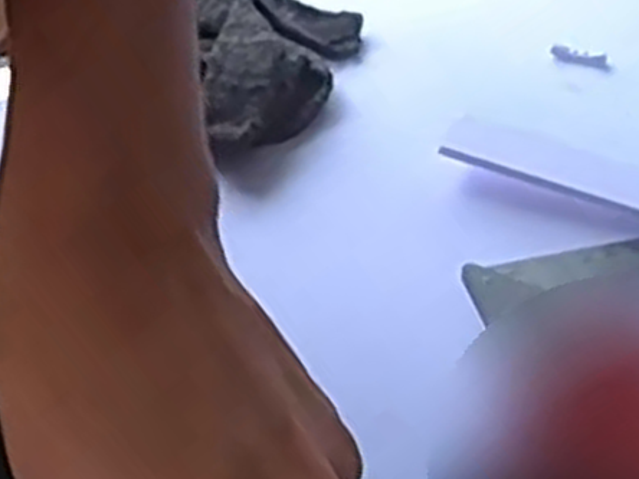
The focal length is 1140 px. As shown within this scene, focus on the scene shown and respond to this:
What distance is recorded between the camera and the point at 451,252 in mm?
447

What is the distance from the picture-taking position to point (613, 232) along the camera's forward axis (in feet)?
1.496

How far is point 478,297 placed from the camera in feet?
1.428

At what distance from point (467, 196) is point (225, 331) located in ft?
0.775

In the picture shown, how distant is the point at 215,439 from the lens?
237mm

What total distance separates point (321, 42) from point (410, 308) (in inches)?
6.28

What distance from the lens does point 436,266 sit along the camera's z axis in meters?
0.442

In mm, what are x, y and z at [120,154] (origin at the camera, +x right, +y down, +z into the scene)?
(-45, -19, 258)

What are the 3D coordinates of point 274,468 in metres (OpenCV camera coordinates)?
(-0.010, 0.048, 0.238)

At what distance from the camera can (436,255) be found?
44.6 centimetres

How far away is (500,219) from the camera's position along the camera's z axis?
46.2 centimetres

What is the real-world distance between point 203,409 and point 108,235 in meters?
0.045

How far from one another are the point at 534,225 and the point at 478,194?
0.089 feet

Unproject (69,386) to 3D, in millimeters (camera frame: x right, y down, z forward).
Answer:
(-54, 32, 241)

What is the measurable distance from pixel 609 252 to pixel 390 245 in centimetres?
8.6

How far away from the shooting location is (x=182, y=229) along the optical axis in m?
0.262

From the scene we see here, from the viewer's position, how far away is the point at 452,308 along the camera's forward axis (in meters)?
0.433
